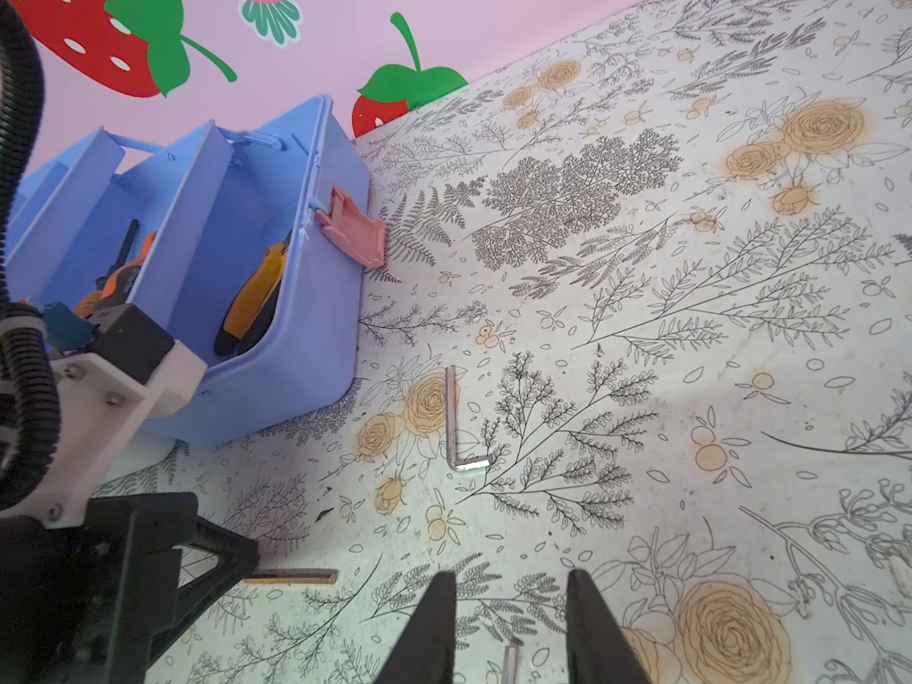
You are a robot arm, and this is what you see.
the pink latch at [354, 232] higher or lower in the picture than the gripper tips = higher
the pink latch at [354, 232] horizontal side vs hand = left
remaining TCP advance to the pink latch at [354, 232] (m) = 0.272
